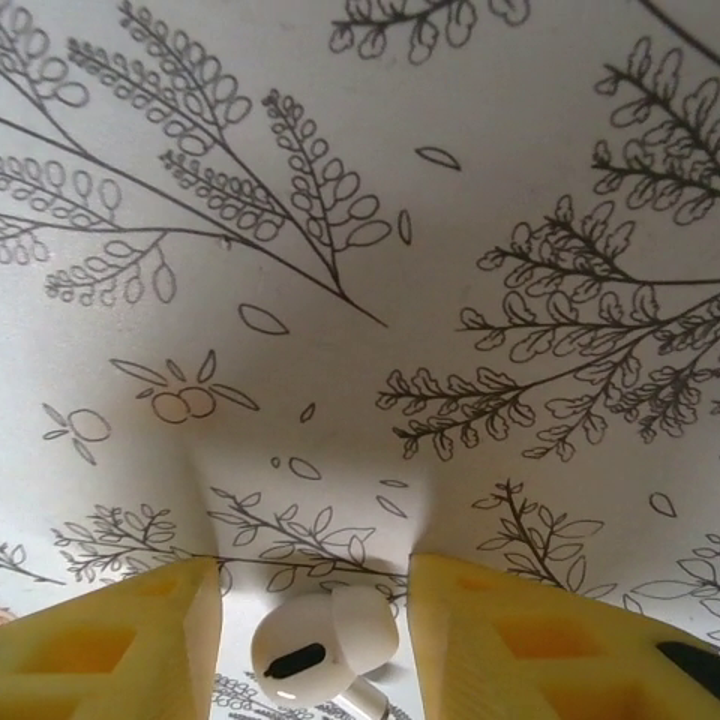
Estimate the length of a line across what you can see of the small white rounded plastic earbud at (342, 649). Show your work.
Real size ~ 2.2 cm
Edge pixels: (254, 636), (390, 657)
Apparent size = sqrt((390 - 254)**2 + (657 - 636)**2) = 138 px
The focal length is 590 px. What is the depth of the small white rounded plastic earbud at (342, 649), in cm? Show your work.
Distance = focal length * real size / apparent size = 590 * 2.2 / 138 = 9.4 cm
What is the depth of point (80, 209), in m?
0.066
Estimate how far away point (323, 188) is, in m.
0.063
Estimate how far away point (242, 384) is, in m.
0.077
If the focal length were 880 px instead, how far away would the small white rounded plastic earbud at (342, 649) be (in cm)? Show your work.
Distance = focal length * real size / apparent size = 880 * 2.2 / 138 = 14.0 cm
